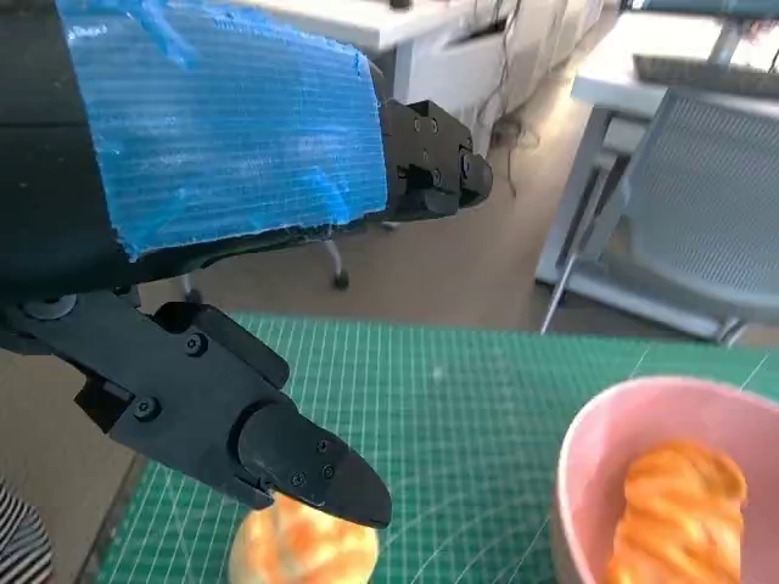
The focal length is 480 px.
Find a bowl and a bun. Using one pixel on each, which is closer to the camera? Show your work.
Bowl: pixel (583, 476), depth ≈ 28.5 cm
Bun: pixel (306, 548), depth ≈ 24.2 cm
Comparison: 24.2 < 28.5
Answer: bun
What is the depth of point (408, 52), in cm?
124.5
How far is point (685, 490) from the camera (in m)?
0.277
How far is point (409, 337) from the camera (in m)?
0.442
